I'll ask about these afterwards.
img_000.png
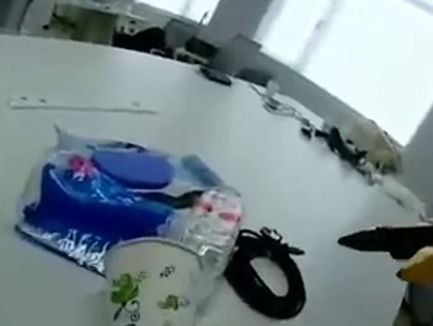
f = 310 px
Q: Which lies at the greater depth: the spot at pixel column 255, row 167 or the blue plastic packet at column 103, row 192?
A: the spot at pixel column 255, row 167
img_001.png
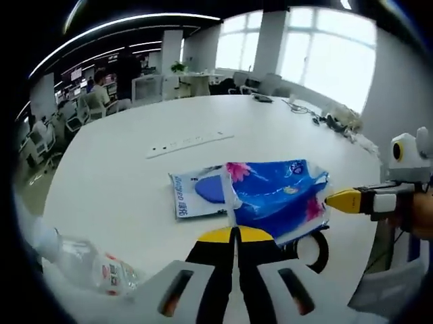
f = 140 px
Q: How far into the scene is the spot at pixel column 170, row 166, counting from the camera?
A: 340 millimetres
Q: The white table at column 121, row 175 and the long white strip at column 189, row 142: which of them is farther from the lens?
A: the long white strip
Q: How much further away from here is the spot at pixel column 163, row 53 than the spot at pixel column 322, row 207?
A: 3331 millimetres
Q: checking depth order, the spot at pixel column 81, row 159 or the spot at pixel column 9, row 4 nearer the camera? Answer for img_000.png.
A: the spot at pixel column 81, row 159
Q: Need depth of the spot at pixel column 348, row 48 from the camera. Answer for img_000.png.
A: 2356 millimetres
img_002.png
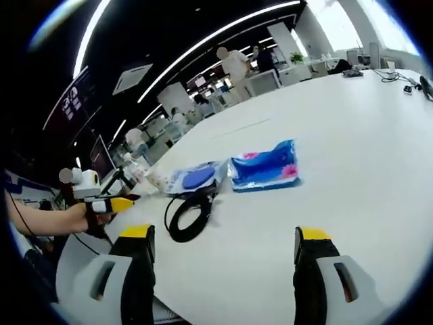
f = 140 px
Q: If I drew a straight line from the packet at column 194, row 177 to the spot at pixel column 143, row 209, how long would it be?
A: 235 millimetres
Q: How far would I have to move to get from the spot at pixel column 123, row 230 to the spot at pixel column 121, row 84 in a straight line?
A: 3542 millimetres
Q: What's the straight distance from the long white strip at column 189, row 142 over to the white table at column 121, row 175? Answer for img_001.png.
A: 229 millimetres
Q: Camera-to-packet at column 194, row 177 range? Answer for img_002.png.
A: 374 millimetres
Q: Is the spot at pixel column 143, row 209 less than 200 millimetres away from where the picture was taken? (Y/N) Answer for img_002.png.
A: N
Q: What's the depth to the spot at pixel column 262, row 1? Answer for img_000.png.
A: 2788 millimetres
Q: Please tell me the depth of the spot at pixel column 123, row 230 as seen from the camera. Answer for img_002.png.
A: 376 millimetres
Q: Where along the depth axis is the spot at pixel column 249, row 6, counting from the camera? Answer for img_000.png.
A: 2886 millimetres
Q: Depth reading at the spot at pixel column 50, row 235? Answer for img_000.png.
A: 234 millimetres
